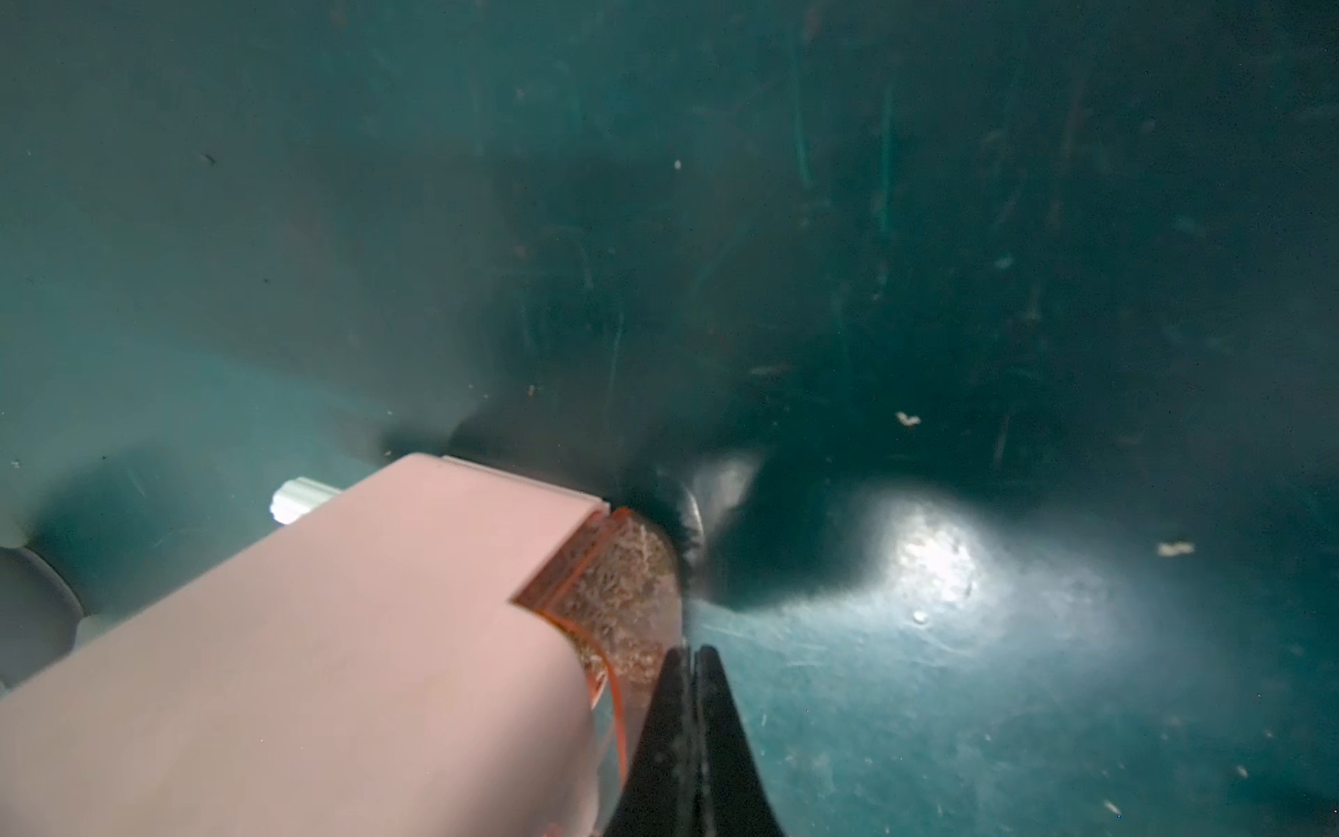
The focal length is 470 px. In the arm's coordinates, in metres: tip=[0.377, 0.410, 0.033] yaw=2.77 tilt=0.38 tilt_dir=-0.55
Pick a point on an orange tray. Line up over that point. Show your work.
Orange tray: pixel (616, 579)
Going straight down, the gripper lands at: (700, 624)
Gap right in the image ~ -0.012 m
Gap up in the image ~ 0.022 m
Image right, in the arm's axes = (cos(yaw), sin(yaw)) = (cos(2.77), sin(2.77)) = (-0.932, 0.363)
Image up, in the arm's axes = (-sin(yaw), cos(yaw)) = (-0.363, -0.932)
Move = gap right * image right + gap up * image up = -0.012 * (-0.932, 0.363) + 0.022 * (-0.363, -0.932) = (0.003, -0.025) m
Goal = tip + move = (0.377, 0.410) + (0.003, -0.025) = (0.380, 0.385) m
Length of the move = sqrt(0.003**2 + (-0.025)**2) = 0.025 m
Lined up already (within 0.02 m)? 0.025 >= 0.02, so no
